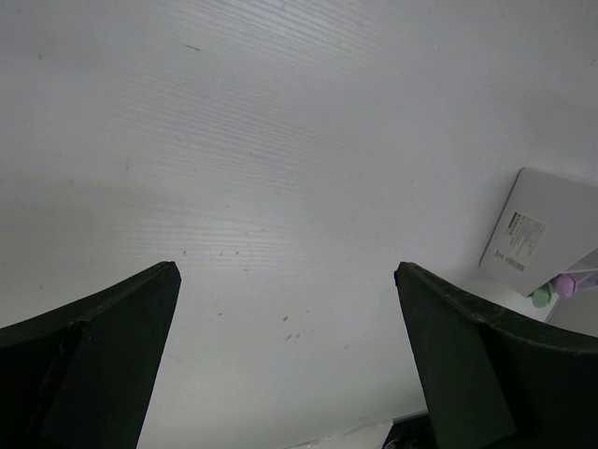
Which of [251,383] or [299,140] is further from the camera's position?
[251,383]

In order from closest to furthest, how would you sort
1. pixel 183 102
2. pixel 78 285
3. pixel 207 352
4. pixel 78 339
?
1. pixel 78 339
2. pixel 183 102
3. pixel 78 285
4. pixel 207 352

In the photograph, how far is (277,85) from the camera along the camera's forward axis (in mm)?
265

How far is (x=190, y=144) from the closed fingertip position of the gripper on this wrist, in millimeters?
148

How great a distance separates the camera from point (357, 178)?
1.095 ft

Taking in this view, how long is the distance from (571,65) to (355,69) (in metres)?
0.288

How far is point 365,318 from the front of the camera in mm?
428

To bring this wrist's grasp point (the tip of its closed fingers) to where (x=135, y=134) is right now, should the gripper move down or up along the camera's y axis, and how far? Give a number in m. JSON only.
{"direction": "up", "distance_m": 0.078}

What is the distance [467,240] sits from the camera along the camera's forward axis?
0.456 metres

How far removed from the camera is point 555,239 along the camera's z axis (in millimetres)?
406

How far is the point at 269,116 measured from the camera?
0.891 feet

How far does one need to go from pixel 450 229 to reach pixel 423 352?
13.35 inches

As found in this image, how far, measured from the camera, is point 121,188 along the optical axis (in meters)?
0.246

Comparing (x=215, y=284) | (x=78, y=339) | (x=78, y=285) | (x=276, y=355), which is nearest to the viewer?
(x=78, y=339)

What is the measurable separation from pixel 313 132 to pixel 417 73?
0.109m

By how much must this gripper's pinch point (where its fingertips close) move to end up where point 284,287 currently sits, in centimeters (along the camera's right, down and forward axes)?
(-1.1, 3.9, 20.1)

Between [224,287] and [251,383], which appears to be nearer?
[224,287]

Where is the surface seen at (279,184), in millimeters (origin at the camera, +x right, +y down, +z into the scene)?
(-18, -37, 300)

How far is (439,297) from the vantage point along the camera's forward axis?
4.18 inches

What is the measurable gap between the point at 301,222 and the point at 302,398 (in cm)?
23.7

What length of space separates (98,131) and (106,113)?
1.2 centimetres

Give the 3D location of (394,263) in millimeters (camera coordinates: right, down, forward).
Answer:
(104, 37, 409)

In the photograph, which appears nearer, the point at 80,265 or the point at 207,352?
the point at 80,265

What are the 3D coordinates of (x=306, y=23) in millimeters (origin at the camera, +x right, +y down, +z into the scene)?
(4, -144, 255)

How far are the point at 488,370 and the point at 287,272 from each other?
0.271m

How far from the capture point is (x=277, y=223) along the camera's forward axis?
315mm

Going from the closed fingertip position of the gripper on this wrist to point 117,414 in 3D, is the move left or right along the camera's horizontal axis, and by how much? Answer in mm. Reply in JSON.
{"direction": "left", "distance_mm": 45}
